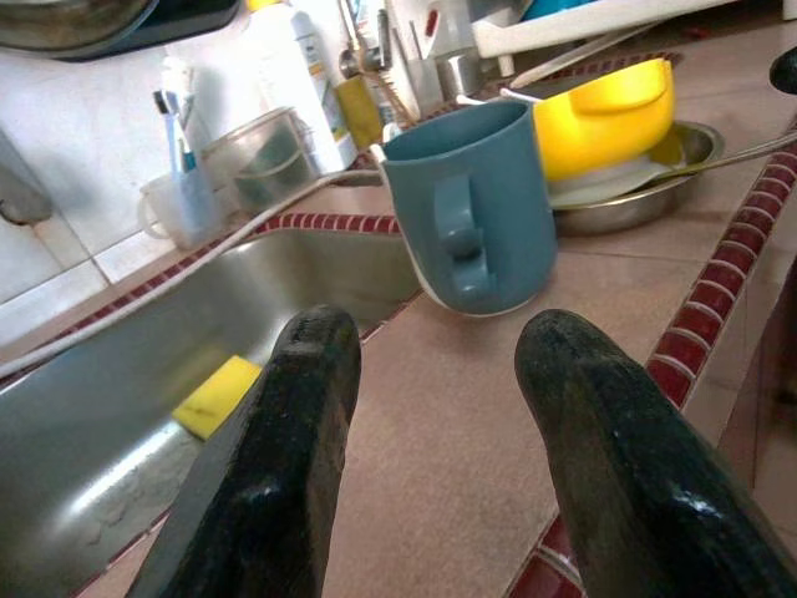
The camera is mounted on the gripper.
Query: Suppose the image is cut in two down the middle and only the right piece is saved. Is the yellow sponge in the saved piece?
Result: no
Query: Which direction, right or left, should a viewer glance to move from the yellow sponge over to the handle in this picture?
Result: right
Query: Reading the picture downward from its upper edge, which comes last, the yellow sponge or the handle?
Result: the yellow sponge
